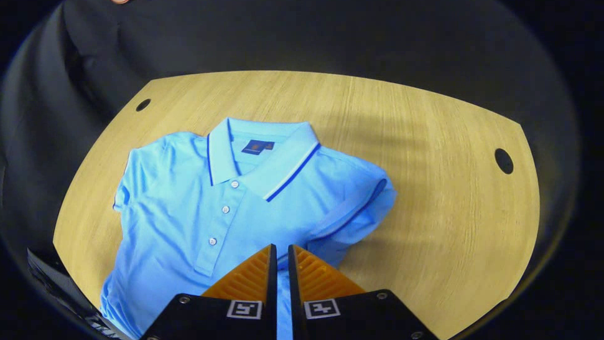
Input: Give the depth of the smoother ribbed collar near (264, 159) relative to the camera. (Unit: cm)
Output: 25 cm
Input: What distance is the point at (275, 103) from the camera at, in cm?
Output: 32 cm
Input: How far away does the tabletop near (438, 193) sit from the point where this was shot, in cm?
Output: 20 cm
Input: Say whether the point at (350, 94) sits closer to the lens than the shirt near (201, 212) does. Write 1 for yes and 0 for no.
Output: 0
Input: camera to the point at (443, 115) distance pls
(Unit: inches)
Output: 10 in
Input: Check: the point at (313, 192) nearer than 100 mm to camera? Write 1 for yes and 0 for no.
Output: 0
